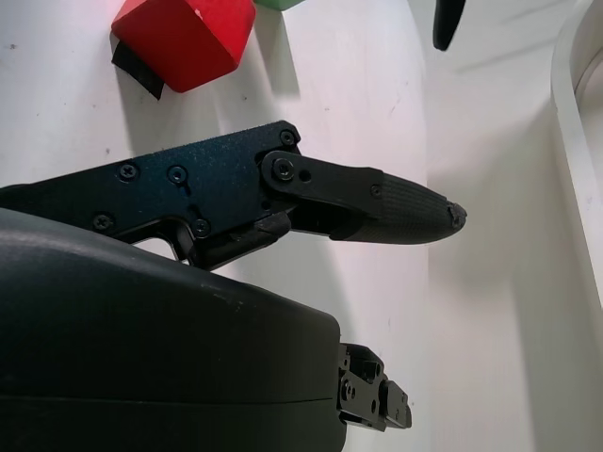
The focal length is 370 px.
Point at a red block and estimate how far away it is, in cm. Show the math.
Location: (191, 41)
Edges: (128, 46), (245, 46)
Size in the image = 245 − 128 = 117 px
Physical size ≈ 5.6 cm
Depth = focal length × physical size ÷ size in the image = 370 × 5.6 ÷ 117 = 17.7 cm
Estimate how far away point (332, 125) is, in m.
0.34
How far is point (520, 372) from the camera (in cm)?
47.3
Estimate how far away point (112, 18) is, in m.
0.18
